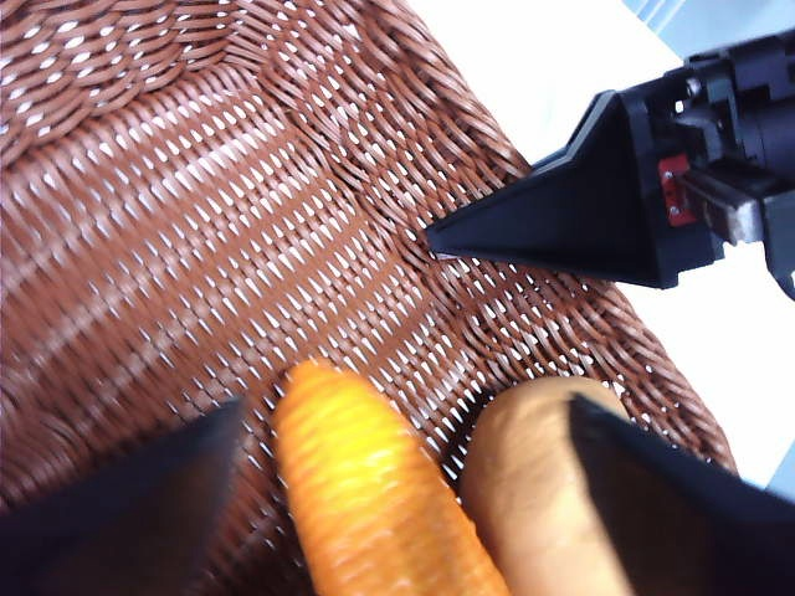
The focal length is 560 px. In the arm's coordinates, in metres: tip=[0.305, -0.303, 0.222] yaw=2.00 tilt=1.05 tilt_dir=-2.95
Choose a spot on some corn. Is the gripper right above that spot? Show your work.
Corn: at (374, 486)
Going straight down, the gripper lands at: (341, 485)
Gap right in the picture: about 0.010 m
Gap up in the picture: about 0.000 m
Picture right, in the arm's axes = (cos(yaw), sin(yaw)) = (cos(2.00), sin(2.00)) = (-0.416, 0.909)
Picture up, in the arm's axes = (-sin(yaw), cos(yaw)) = (-0.909, -0.416)
Move = gap right * picture right + gap up * picture up = 0.010 * (-0.416, 0.909) + 0.000 * (-0.909, -0.416) = (-0.004, 0.009) m
Goal = tip + move = (0.305, -0.303) + (-0.004, 0.009) = (0.301, -0.294) m
Length of the move = sqrt((-0.004)^2 + 0.009^2) = 0.010 m
Lined up (within 0.02 m)? 0.010 < 0.02, so yes
